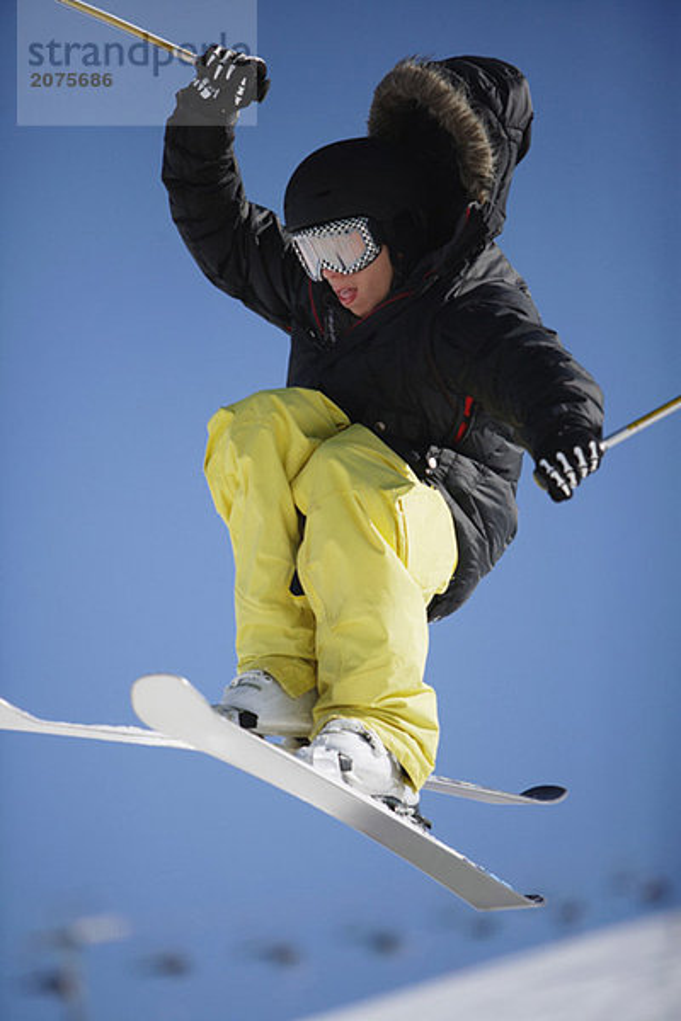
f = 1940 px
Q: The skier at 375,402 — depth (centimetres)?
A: Around 401.0 cm.
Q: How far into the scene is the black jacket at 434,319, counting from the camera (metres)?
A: Estimated at 3.936 m.
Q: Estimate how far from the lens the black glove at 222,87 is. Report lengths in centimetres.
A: About 420.4 cm.
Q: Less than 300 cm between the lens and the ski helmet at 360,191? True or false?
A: false
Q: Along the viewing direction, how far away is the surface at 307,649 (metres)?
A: Around 3.830 m.
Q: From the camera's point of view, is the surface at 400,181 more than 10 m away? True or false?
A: false
